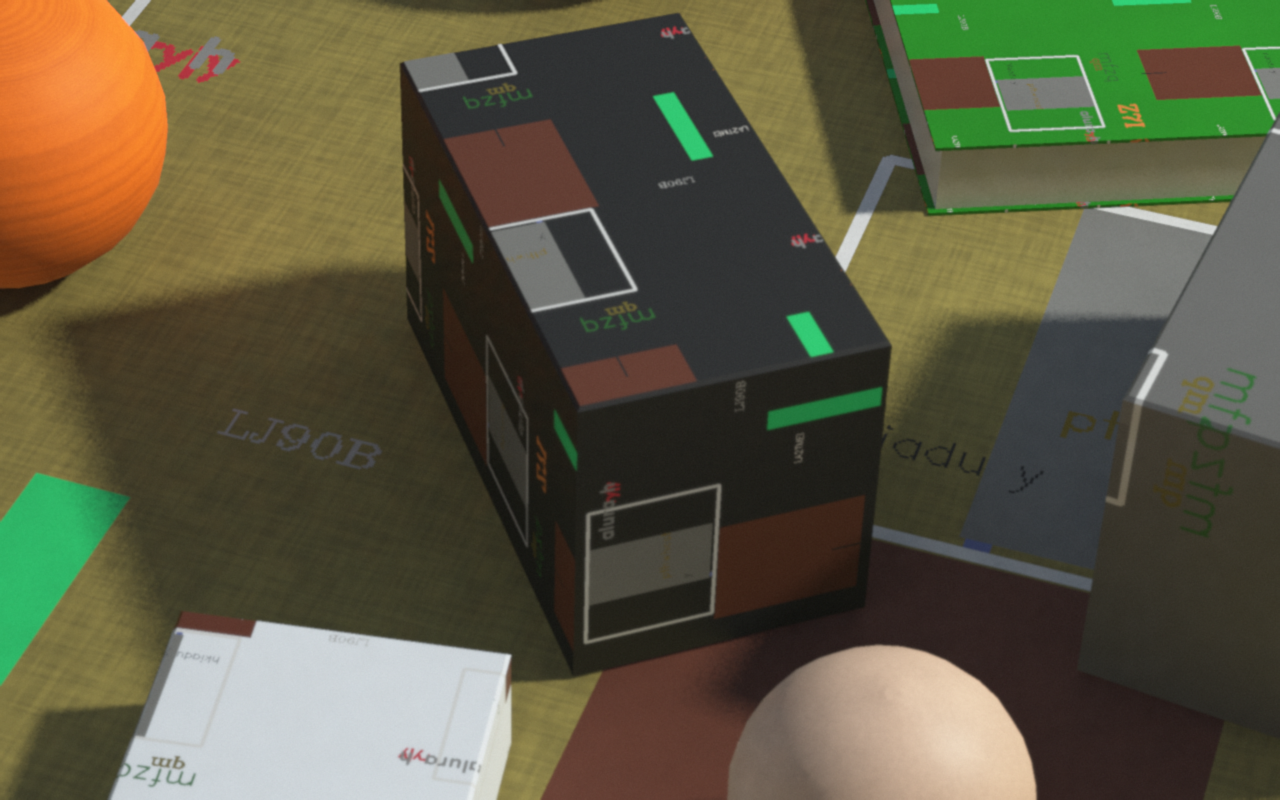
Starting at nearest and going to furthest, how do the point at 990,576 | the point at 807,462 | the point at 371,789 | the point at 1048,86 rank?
the point at 371,789 → the point at 807,462 → the point at 990,576 → the point at 1048,86

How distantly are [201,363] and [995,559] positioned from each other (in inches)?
7.27

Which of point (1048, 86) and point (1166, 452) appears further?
point (1048, 86)

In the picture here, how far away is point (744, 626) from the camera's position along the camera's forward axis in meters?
0.639

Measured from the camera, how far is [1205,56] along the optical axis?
769 millimetres

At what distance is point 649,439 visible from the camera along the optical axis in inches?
23.42

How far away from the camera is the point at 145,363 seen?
2.303 ft

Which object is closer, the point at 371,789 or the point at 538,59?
the point at 371,789

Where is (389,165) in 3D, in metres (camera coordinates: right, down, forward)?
(-0.061, -0.057, 0.761)

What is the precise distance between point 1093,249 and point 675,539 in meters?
0.175

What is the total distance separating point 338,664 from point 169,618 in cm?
6.0

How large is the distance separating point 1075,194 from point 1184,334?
15.6 centimetres

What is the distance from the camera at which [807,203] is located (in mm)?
753

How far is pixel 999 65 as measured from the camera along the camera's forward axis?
2.506 ft

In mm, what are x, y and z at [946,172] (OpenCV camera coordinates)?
(74, -55, 744)

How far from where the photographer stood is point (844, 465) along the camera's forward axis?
0.618m

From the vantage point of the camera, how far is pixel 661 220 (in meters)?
0.628
